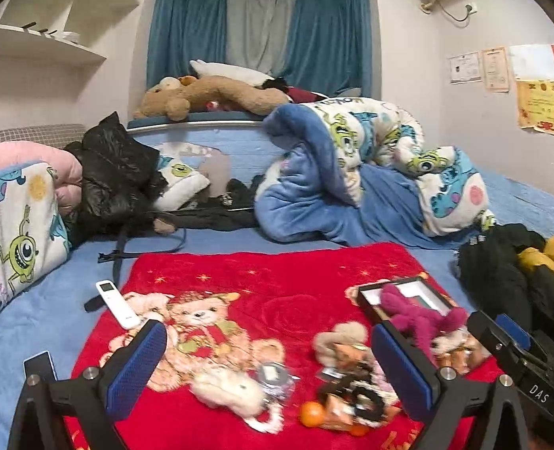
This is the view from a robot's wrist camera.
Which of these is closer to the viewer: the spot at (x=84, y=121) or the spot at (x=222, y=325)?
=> spot at (x=222, y=325)
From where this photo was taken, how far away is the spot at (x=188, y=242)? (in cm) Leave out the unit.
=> 85.8
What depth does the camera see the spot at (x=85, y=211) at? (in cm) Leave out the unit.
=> 67.3
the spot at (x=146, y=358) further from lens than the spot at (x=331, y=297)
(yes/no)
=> no
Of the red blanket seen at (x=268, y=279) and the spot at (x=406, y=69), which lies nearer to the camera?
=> red blanket seen at (x=268, y=279)
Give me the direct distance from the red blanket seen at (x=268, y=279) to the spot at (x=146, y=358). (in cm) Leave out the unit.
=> 56.6
